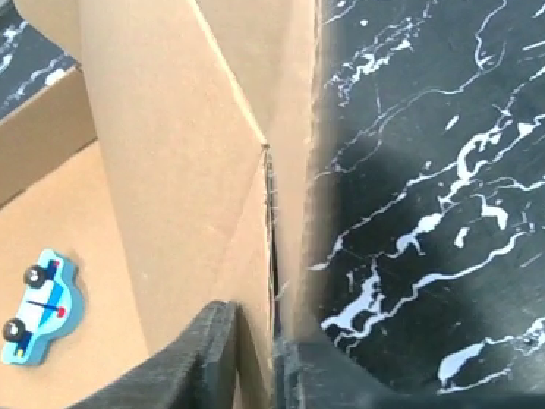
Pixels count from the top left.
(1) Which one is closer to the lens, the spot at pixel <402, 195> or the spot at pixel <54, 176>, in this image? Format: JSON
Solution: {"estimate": "spot at pixel <402, 195>"}
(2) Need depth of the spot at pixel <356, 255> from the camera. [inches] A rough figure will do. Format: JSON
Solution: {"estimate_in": 13}
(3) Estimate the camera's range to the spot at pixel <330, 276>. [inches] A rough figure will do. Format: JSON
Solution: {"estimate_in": 13}
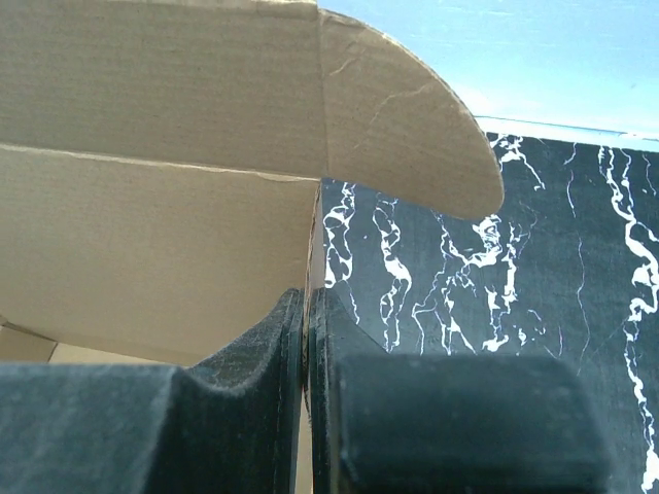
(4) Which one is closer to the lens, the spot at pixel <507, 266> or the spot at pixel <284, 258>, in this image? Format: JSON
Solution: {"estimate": "spot at pixel <284, 258>"}
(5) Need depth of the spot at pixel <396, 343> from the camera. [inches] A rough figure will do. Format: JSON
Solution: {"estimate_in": 14}
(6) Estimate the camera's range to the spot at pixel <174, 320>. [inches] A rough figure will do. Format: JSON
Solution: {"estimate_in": 9}
